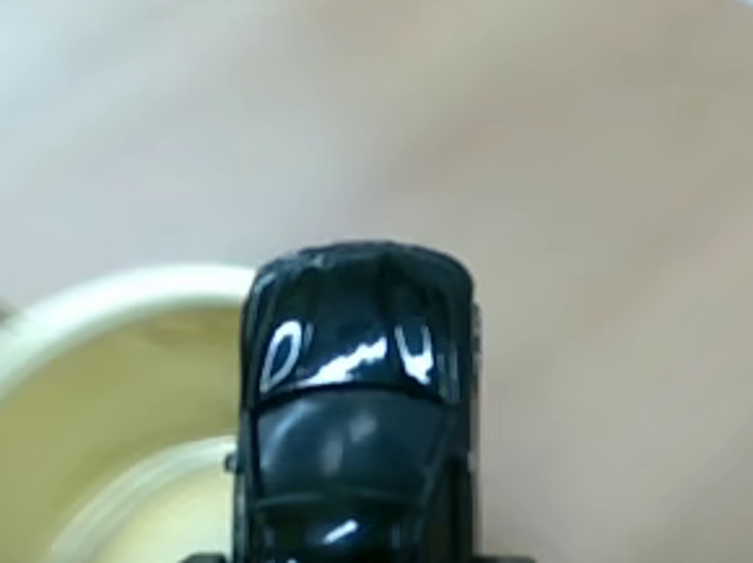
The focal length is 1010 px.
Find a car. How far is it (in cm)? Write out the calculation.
Pixel: (357, 444)
Edges: (231, 551), (473, 553)
Apparent size = √((473 − 231)² + (553 − 551)²) = 242 px
True size ≈ 2.8 cm
Distance from the camera = focal length × true size ÷ apparent size = 1010 × 2.8 ÷ 242 = 11.7 cm
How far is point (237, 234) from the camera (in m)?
0.399
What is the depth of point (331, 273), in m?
0.124
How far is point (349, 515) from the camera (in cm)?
11.1
